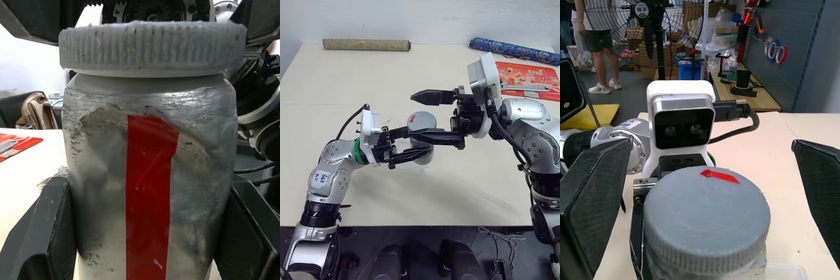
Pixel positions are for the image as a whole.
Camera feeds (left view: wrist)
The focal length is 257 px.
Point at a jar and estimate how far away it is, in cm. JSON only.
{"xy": [150, 195], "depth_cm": 6.5}
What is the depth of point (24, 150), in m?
0.65
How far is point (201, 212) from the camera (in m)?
0.07
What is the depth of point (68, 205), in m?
0.08
